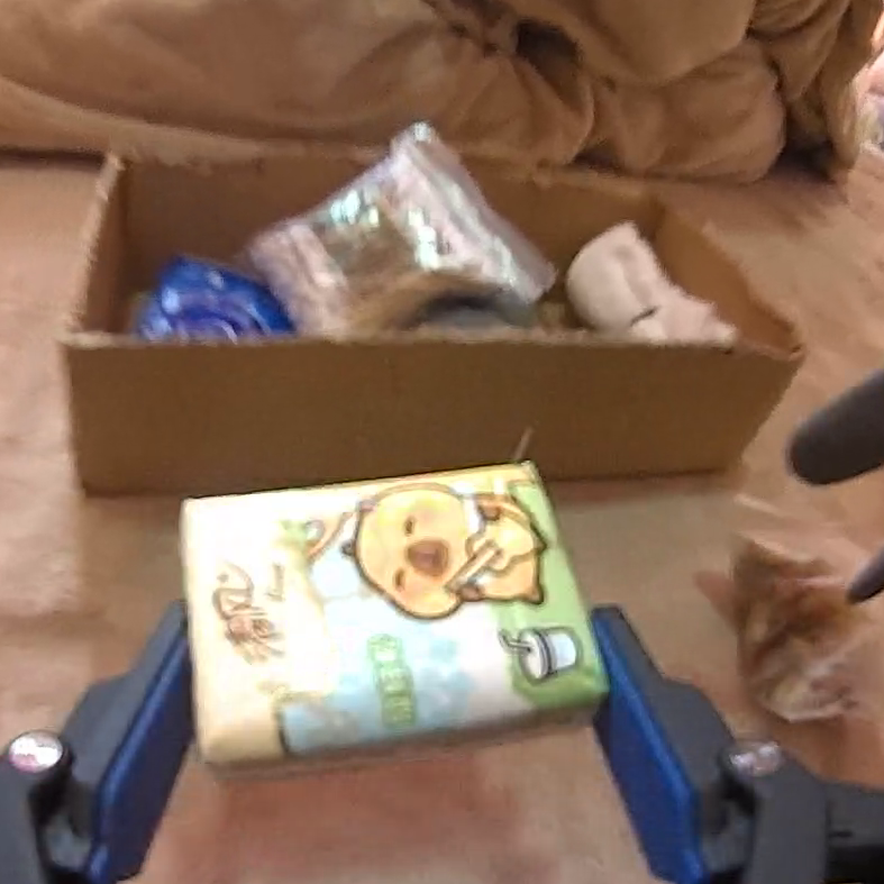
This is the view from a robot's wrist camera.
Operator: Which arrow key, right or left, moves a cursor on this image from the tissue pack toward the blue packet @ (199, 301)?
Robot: left
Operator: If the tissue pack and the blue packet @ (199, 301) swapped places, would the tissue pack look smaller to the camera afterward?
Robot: yes
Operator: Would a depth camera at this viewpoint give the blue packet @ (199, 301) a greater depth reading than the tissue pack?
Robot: yes
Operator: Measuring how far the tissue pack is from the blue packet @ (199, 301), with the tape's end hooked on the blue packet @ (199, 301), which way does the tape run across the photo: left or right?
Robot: right
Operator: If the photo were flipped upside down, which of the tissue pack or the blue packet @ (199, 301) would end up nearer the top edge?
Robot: the tissue pack
